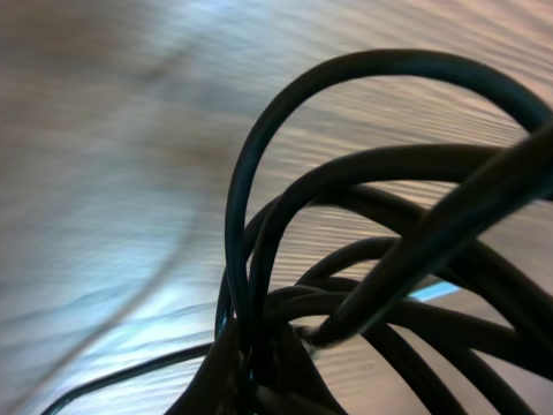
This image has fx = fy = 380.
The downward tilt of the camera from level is 59 degrees.
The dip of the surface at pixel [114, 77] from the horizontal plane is 0 degrees.
